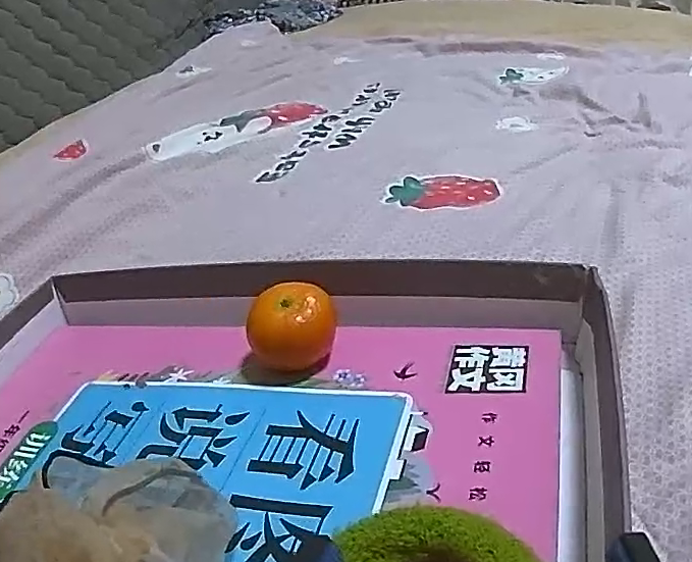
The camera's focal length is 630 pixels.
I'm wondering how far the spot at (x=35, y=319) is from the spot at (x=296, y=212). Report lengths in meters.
0.185 meters.
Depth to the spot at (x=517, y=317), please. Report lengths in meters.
0.266 meters.
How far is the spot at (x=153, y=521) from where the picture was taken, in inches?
6.1 inches.
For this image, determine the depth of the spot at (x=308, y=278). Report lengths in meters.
0.297 meters.
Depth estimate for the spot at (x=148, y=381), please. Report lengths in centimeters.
28.1 centimeters.
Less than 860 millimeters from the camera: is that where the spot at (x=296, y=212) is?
Yes.
